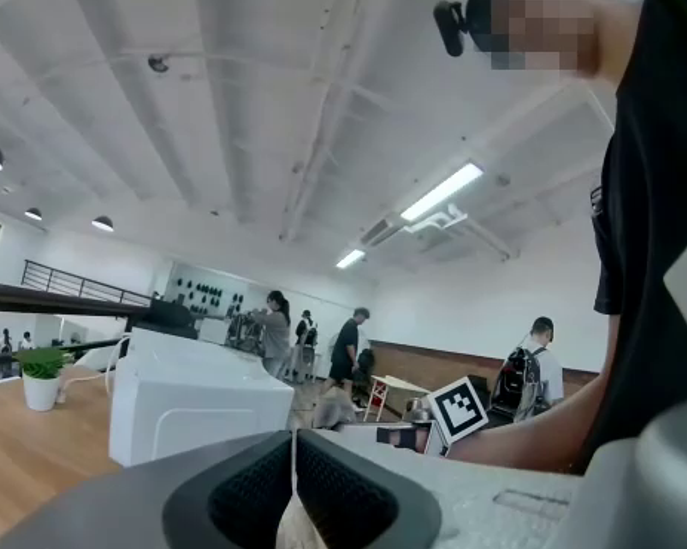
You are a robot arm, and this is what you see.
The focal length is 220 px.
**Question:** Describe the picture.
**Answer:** A wide-angle view past dark gripper fingers shows a bright room with several people, a white appliance-like box, a potted plant on a wooden surface, and a person in black close by on the right.

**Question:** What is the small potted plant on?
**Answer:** The potted plant is on a wooden surface.

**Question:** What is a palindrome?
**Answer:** A palindrome is a word or phrase that reads the same forwards and backwards.

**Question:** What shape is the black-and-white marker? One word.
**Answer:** Square

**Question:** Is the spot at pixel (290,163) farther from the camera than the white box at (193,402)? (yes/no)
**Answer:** Yes

